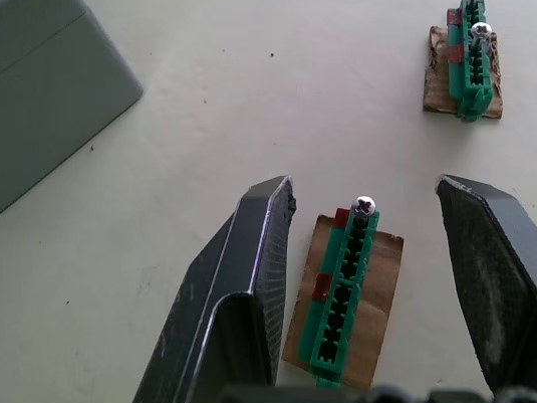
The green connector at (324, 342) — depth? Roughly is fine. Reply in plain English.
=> The green connector at (324, 342) lies at roughly 101 mm from the camera.
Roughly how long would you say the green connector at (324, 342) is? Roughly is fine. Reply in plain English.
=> The real-world length of the green connector at (324, 342) comes to approximately 44 mm.
